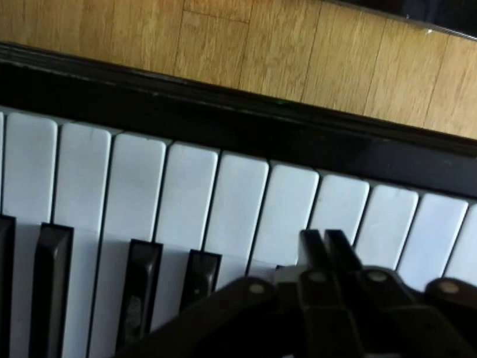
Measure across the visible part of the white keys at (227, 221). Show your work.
Actual span ≈ 2.2 cm
Opposite edges: (209, 217), (255, 227)
Apparent span = √((255 - 209)² + (227 - 217)²) = 47 px
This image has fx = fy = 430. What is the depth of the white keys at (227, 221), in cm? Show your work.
Distance from the camera = focal length × actual span / apparent span = 430 × 2.2 / 47 = 20.1 cm
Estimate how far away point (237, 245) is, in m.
0.206
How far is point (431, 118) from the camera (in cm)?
93.6
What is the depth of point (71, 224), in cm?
20.2
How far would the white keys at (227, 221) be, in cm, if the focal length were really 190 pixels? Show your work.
Distance from the camera = focal length × actual span / apparent span = 190 × 2.2 / 47 = 8.9 cm
